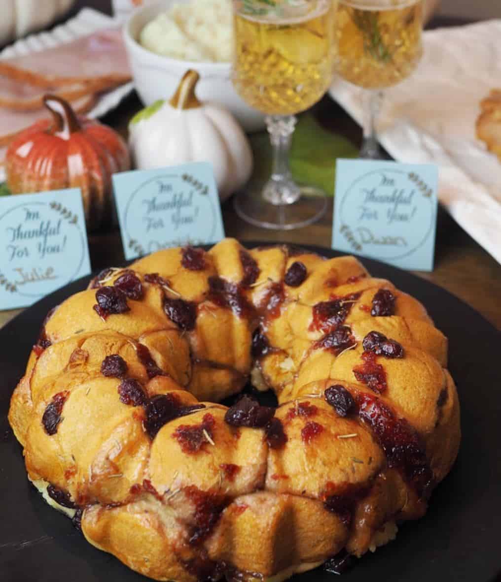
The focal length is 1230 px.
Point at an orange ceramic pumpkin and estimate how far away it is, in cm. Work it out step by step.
Pixel: (67, 159)
Edge pixels: (13, 140), (127, 169)
Span in the image = sqrt((127 - 13)**2 + (169 - 140)**2) = 118 px
Real span ~ 8.9 cm
Depth = focal length * real span / span in the image = 1230 * 8.9 / 118 = 92.8 cm
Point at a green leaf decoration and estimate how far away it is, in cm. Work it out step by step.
Pixel: (305, 153)
Edge pixels: (253, 153), (357, 155)
Span in the image = sqrt((357 - 253)**2 + (155 - 153)**2) = 104 px
Real span ~ 8.8 cm
Depth = focal length * real span / span in the image = 1230 * 8.8 / 104 = 104.1 cm
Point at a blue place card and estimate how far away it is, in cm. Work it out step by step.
Pixel: (387, 211)
Edge pixels: (338, 164), (432, 257)
Span in the image = sqrt((432 - 338)**2 + (257 - 164)**2) = 132 px
Real span ~ 9.7 cm
Depth = focal length * real span / span in the image = 1230 * 9.7 / 132 = 90.4 cm
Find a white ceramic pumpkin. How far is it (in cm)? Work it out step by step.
Pixel: (192, 137)
Edge pixels: (137, 114), (251, 162)
Span in the image = sqrt((251 - 137)**2 + (162 - 114)**2) = 124 px
Real span ~ 9.6 cm
Depth = focal length * real span / span in the image = 1230 * 9.6 / 124 = 95.2 cm
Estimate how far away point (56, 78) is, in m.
1.086
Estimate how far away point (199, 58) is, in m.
1.007
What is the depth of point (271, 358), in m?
0.784
